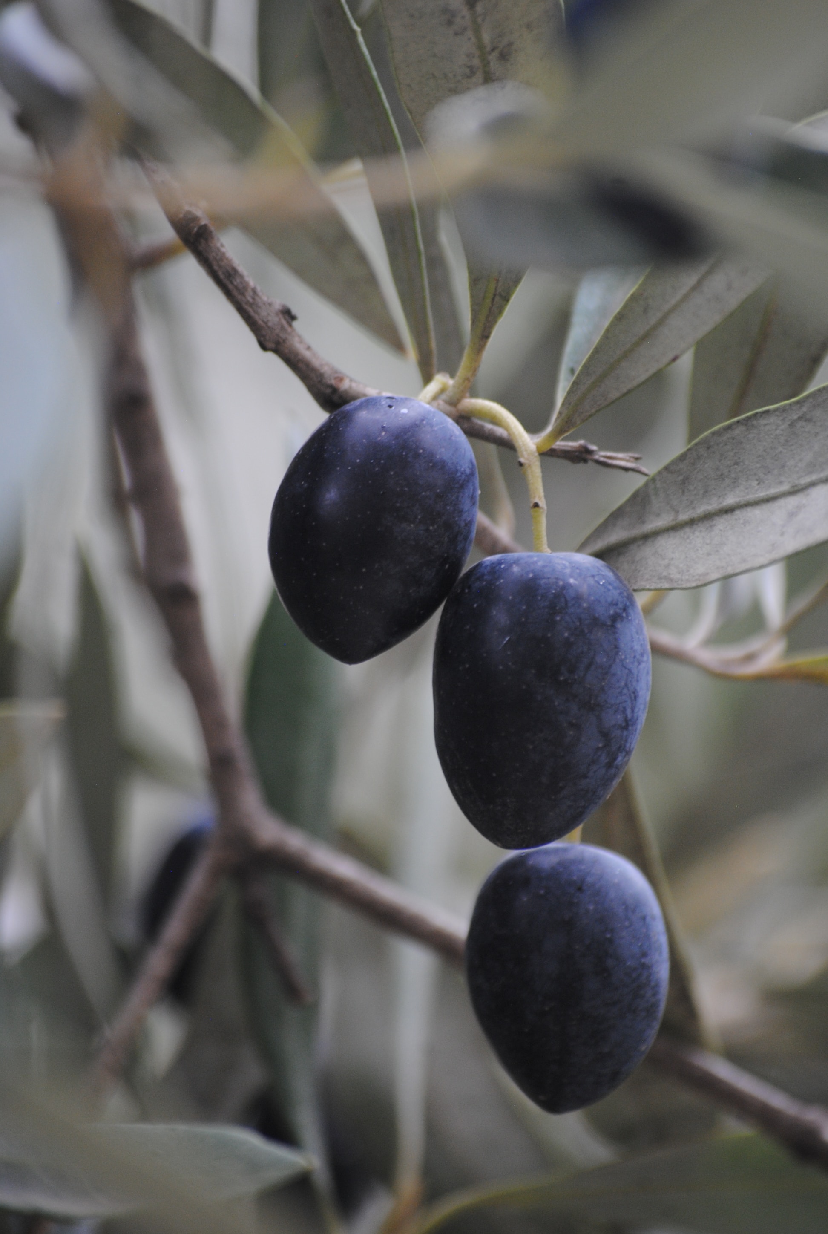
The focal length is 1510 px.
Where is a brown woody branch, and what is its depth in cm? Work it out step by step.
Pixel: (300, 350)
Edge pixels: (145, 169), (644, 473)
Span in pixels = sqrt((644 - 145)^2 + (473 - 169)^2) = 584 px
Real span: about 4.3 cm
Depth = focal length * real span / span in pixels = 1510 * 4.3 / 584 = 11.1 cm
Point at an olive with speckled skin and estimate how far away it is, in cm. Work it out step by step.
Pixel: (538, 691)
Edge pixels: (518, 847), (556, 553)
Span in pixels = sqrt((556 - 518)^2 + (847 - 553)^2) = 296 px
Real span: about 2.1 cm
Depth = focal length * real span / span in pixels = 1510 * 2.1 / 296 = 10.7 cm
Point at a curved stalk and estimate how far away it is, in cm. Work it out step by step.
Pixel: (522, 460)
Edge pixels: (455, 379), (548, 551)
Span in pixels = sqrt((548 - 455)^2 + (551 - 379)^2) = 196 px
Real span: about 1.5 cm
Depth = focal length * real span / span in pixels = 1510 * 1.5 / 196 = 11.6 cm
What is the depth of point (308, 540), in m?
0.11
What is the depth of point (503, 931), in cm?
12.5
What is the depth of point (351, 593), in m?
0.11
